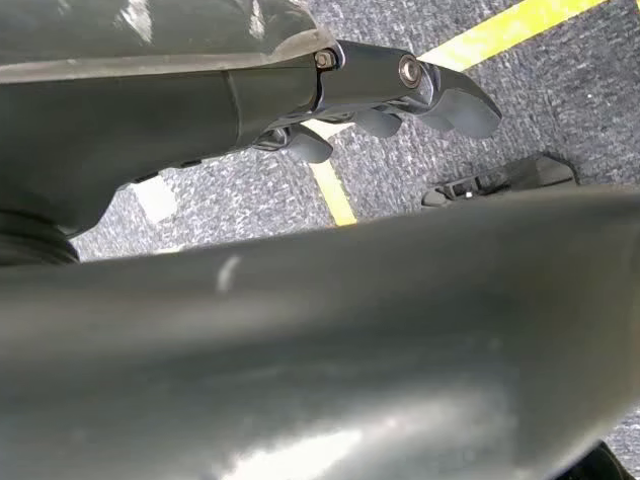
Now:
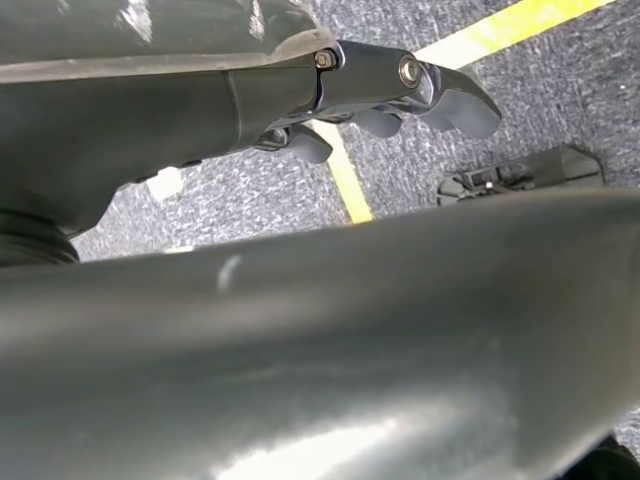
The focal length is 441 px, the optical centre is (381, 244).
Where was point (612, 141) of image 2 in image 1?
[583, 147]
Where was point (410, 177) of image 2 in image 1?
[395, 190]
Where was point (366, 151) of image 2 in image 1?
[351, 166]
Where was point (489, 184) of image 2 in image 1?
[469, 194]
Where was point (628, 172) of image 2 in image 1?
[601, 176]
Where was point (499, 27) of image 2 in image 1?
[471, 44]
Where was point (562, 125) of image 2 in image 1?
[535, 134]
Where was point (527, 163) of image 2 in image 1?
[504, 172]
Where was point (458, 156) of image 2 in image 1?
[439, 168]
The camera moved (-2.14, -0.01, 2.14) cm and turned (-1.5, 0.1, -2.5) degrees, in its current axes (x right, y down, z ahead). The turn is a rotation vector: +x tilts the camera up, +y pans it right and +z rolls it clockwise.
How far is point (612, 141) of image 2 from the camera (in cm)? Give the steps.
Match in image 1: (583, 147)
Lens distortion: small
With the camera's turn undone = (583, 147) rotated by (1.5, -0.1, 2.5) degrees = (588, 144)
Parallax in x = 588 − 612 = -24 px
Pixels from centre = 588 − 381 = 207 px
Depth = (focal length × move right − pixels from centre × move ahead) ÷ parallax = (441 × (-2.14) − 207 × 2.14) ÷ (-24) = (-943.74 − 442.98) ÷ (-24) = -1386.72 ÷ (-24) = 57.8 cm
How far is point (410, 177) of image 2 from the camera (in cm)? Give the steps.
Match in image 1: (395, 190)
Lens distortion: small
With the camera's turn undone = (395, 190) rotated by (1.5, -0.1, 2.5) degrees = (397, 179)
Parallax in x = 397 − 410 = -13 px
Pixels from centre = 397 − 381 = 16 px
Depth = (focal length × move right − pixels from centre × move ahead) ÷ parallax = (441 × (-2.14) − 16 × 2.14) ÷ (-13) = (-943.74 − 34.24) ÷ (-13) = -977.98 ÷ (-13) = 75.2 cm
